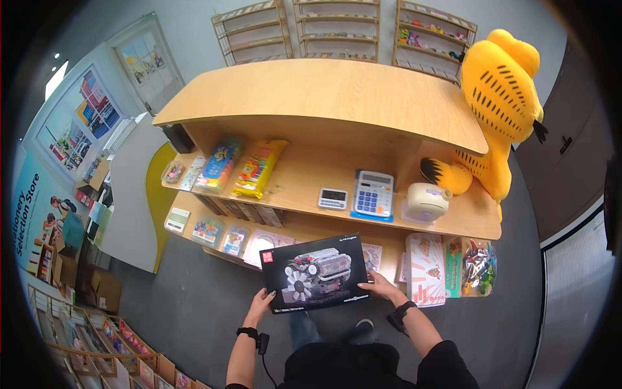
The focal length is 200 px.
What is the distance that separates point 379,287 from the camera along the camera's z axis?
0.529 meters

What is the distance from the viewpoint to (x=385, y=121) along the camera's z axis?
40.8 cm

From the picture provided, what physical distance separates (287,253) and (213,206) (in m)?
0.562

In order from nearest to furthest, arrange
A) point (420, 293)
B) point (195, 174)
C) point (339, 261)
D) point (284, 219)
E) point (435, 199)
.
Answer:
point (435, 199) < point (339, 261) < point (420, 293) < point (195, 174) < point (284, 219)

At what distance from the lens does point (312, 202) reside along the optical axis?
66.0 centimetres

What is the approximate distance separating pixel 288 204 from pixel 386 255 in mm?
488

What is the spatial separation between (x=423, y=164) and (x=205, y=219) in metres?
1.060

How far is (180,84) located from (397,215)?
3.337 metres

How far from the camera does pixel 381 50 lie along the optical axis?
68.47 inches

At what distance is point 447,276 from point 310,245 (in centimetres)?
69.5

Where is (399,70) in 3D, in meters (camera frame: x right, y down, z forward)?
(0.296, -0.479, 0.546)

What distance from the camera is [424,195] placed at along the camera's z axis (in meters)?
0.504

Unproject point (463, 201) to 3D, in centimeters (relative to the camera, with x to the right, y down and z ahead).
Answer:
(56.3, -1.5, 61.0)

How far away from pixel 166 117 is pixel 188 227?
2.100 ft

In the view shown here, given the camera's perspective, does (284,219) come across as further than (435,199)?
Yes

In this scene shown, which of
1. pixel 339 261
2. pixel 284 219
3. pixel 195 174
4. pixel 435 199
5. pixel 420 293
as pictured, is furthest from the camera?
pixel 284 219

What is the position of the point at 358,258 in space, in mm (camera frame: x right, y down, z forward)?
(129, 159, 578)

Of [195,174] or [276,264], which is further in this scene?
[195,174]

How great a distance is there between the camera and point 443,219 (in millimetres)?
600

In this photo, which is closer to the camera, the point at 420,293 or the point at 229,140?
the point at 420,293

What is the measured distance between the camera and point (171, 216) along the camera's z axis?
1003mm

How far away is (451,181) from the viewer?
57.2cm

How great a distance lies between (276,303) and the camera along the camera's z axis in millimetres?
563
